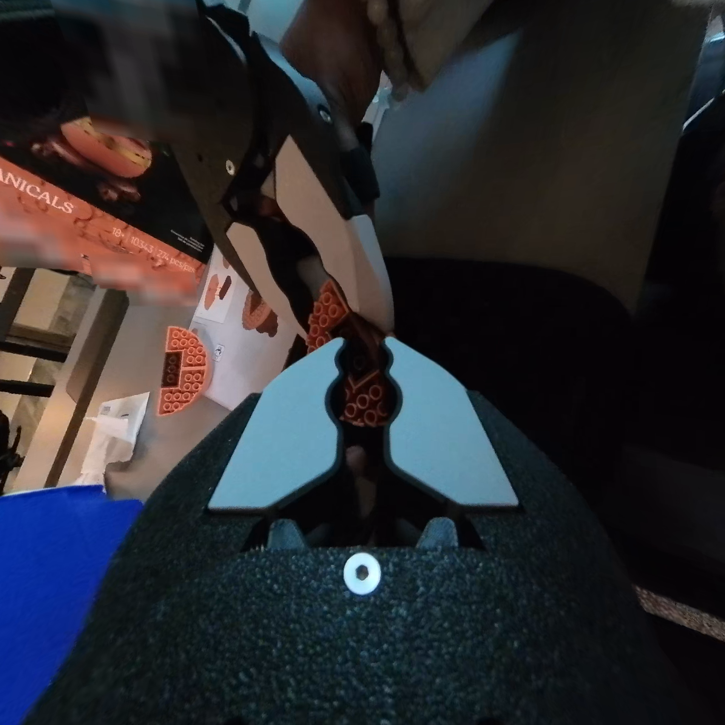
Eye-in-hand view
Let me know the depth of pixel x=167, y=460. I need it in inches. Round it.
About 11 inches

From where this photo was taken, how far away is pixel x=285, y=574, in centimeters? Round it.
About 5 centimeters

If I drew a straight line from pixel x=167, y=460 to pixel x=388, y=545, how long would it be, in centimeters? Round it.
About 24 centimeters

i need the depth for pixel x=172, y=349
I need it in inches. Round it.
About 11 inches

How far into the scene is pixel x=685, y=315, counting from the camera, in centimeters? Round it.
About 14 centimeters

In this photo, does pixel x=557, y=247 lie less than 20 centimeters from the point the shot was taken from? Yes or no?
Yes

